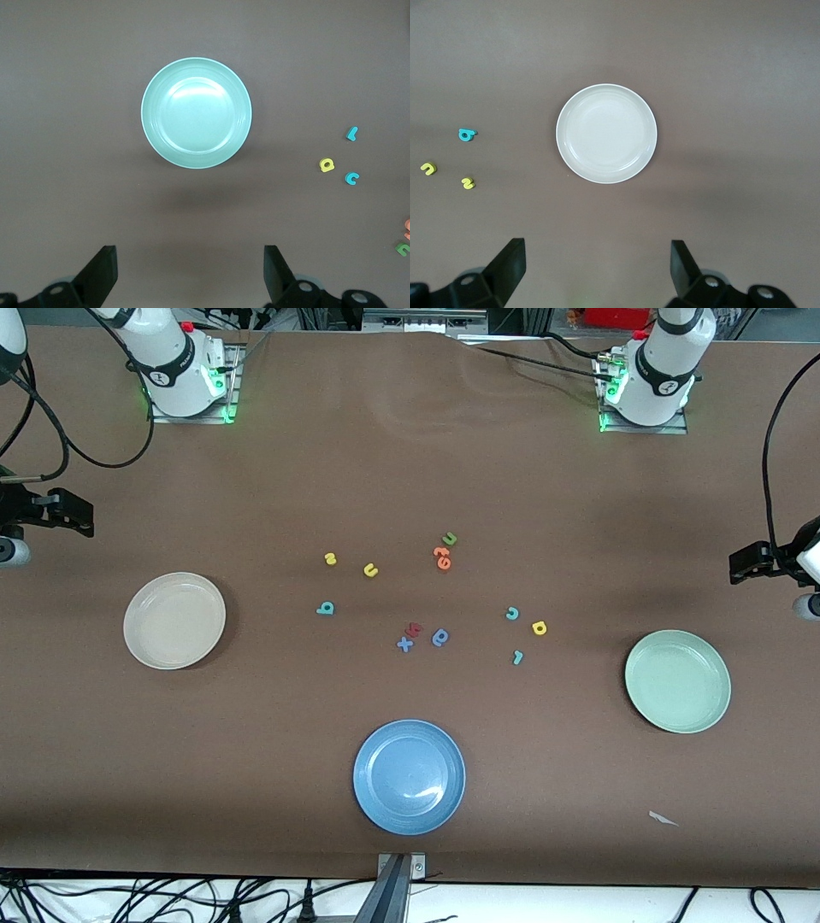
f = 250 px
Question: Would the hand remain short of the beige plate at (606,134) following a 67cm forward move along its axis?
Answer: No.

